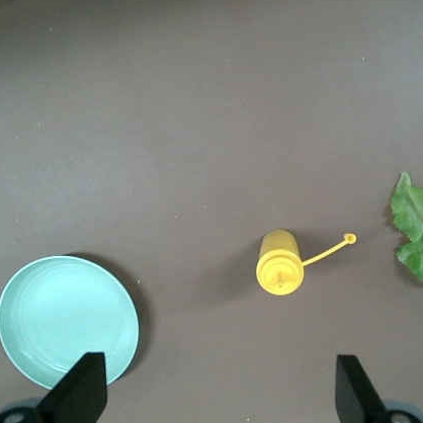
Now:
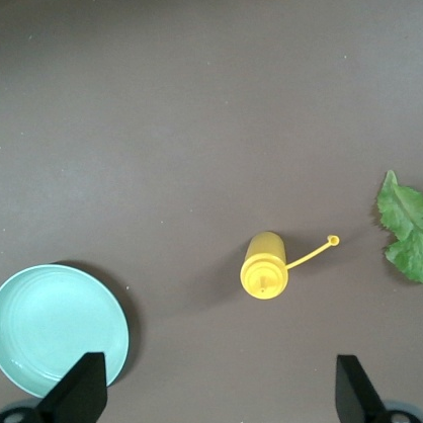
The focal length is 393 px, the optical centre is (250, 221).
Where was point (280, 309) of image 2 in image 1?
[293, 306]
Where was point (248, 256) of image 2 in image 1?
[264, 252]
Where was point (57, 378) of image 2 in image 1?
[64, 371]
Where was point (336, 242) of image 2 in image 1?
[353, 240]
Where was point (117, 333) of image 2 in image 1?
[127, 326]
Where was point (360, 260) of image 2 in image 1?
[372, 260]
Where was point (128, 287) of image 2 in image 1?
[139, 281]
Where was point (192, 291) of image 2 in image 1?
[203, 287]
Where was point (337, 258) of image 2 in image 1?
[349, 257]
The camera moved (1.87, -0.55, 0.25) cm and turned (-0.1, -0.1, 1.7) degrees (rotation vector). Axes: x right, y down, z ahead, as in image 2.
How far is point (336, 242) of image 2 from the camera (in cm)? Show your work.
Match in image 1: (353, 240)
Lens distortion: small
With the camera's turn undone = (353, 240) rotated by (0.1, 0.1, -1.7) degrees = (354, 236)
Shift in x = 354 − 336 = 18 px
Pixels from centre = 354 − 250 = 104 px
Depth = (focal length × move right − pixels from centre × move ahead) ÷ shift = (393 × 1.87 − 104 × 0.25) ÷ 18 = (734.91 − 26) ÷ 18 = 708.91 ÷ 18 = 39.4 cm
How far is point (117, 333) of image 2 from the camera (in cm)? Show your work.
Match in image 1: (127, 326)
Lens distortion: small
With the camera's turn undone = (127, 326) rotated by (0.1, 0.1, -1.7) degrees = (131, 329)
Shift in x = 131 − 117 = 14 px
Pixels from centre = 131 − 250 = -119 px
Depth = (focal length × move right − pixels from centre × move ahead) ÷ shift = (393 × 1.87 − (-119) × 0.25) ÷ 14 = (734.91 − (-29.75)) ÷ 14 = 764.66 ÷ 14 = 54.6 cm
